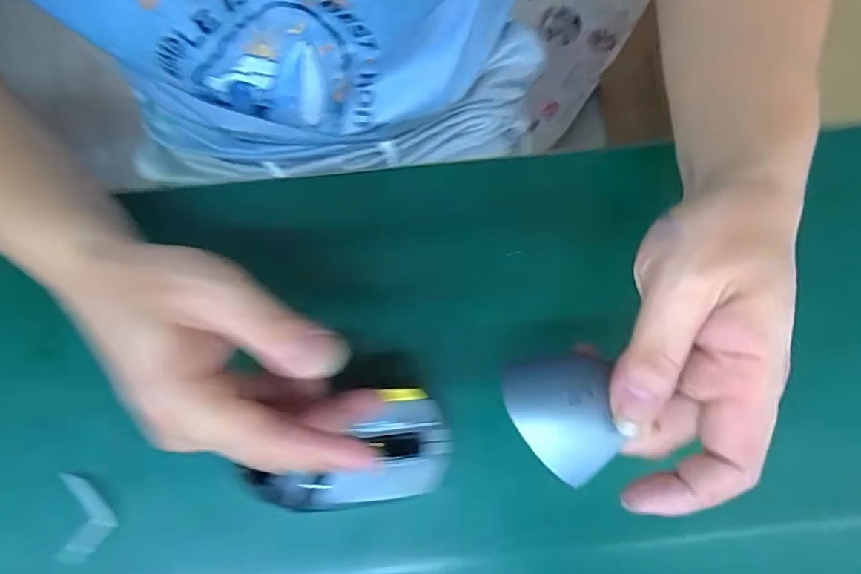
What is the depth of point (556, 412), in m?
0.220
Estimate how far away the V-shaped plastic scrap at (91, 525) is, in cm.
30.6
